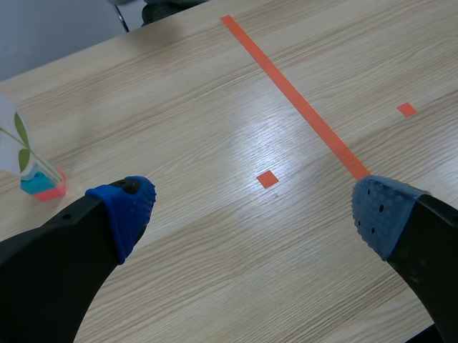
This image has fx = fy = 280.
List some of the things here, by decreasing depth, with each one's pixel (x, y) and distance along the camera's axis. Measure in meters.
- orange tape square: [408, 110]; 0.374 m
- orange tape strip: [336, 145]; 0.360 m
- pink block: [59, 190]; 0.356 m
- orange tape square: [268, 179]; 0.347 m
- blue block: [40, 183]; 0.328 m

